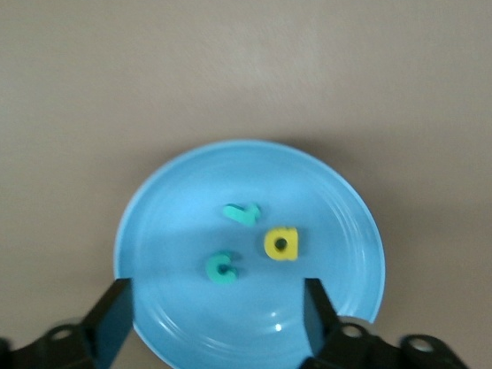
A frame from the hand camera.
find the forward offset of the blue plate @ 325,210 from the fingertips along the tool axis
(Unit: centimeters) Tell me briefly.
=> Close to 9.2 cm.
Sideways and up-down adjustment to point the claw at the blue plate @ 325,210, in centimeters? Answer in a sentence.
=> The offset is 7.3 cm to the right and 1.7 cm up.
